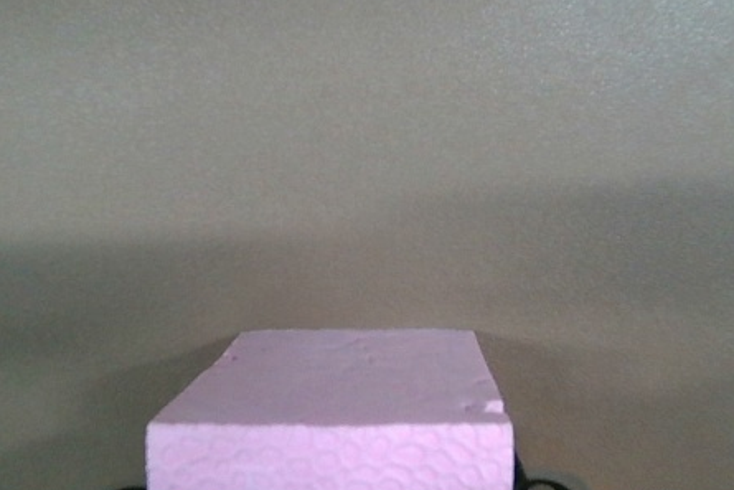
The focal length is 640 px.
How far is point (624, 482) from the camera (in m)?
0.174
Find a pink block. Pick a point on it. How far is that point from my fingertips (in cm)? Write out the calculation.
Where the fingertips would meet: pixel (354, 429), depth ≈ 16.4 cm
Pink block: pixel (329, 434), depth ≈ 10.4 cm
Forward = object depth - fingertip depth = 10.4 - 16.4 = -6.0 cm
Right of the fingertips ≈ 0.0 cm
Down from the fingertips ≈ -2.1 cm
Total distance = √(forward² + right² + down²) = √((-6.0)² + 0.0² + (-2.1)²) = 6.4 cm
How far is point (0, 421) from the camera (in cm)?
16.9
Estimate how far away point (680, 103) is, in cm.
16.3
